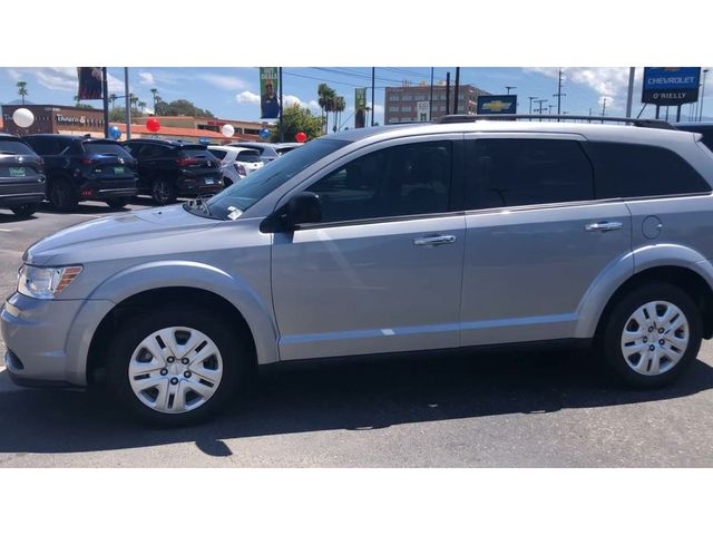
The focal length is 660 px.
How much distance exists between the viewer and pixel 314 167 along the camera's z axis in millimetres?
4254

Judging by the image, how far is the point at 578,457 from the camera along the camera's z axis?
12.3ft

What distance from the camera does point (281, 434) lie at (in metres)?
4.02

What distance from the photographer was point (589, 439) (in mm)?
3961

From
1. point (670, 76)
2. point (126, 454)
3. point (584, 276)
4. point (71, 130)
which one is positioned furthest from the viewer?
point (71, 130)

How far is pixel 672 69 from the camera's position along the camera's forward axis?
25234 mm

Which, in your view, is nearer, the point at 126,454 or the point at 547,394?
the point at 126,454

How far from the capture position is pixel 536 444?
3895 millimetres

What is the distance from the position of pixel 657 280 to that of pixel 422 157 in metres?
1.90

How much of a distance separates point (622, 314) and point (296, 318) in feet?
7.43

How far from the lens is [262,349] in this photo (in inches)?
160

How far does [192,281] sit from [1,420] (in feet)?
5.18

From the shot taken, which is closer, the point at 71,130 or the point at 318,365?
the point at 318,365

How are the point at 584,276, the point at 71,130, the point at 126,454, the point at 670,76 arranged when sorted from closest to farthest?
the point at 126,454, the point at 584,276, the point at 670,76, the point at 71,130

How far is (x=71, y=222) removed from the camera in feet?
42.7

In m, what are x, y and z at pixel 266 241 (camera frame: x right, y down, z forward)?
(-0.55, -0.16, 4.02)

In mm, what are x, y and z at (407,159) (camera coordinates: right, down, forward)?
(335, -711, 4355)

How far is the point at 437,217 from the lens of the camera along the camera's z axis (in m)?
4.27

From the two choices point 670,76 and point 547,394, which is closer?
point 547,394

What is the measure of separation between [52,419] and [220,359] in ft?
3.88

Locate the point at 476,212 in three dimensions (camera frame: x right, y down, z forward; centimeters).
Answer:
(79, -36, 434)

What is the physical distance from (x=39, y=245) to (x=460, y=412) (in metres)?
2.90

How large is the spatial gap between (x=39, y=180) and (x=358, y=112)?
4114cm
